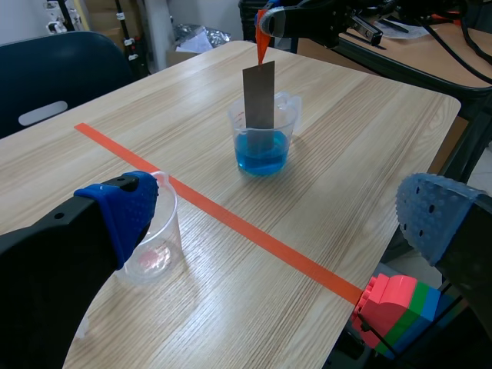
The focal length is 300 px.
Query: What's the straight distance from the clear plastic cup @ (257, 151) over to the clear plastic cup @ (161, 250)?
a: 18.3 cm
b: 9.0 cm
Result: a
